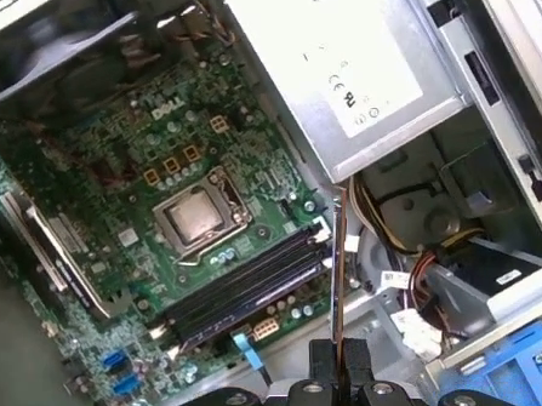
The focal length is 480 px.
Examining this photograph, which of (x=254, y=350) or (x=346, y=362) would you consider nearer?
(x=346, y=362)

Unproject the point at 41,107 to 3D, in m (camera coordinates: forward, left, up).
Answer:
(0.283, 0.130, 0.054)

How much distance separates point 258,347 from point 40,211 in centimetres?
19.5

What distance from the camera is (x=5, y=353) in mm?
348

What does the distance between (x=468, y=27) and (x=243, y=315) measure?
0.828 ft

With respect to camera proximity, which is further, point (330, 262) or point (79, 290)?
point (330, 262)

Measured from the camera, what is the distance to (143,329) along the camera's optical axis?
1.296 feet

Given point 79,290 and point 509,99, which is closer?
point 509,99

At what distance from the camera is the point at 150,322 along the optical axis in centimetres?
37.7

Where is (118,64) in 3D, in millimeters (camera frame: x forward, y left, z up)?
(290, 89, 80)

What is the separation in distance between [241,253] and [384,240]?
116mm

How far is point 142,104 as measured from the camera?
386 millimetres

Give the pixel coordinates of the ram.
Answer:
[337,276]

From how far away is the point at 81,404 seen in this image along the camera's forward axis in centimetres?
38.5

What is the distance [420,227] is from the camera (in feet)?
1.285

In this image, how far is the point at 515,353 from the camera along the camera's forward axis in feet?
0.754

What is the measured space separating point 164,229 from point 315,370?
26.6cm

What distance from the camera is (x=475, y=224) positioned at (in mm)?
382
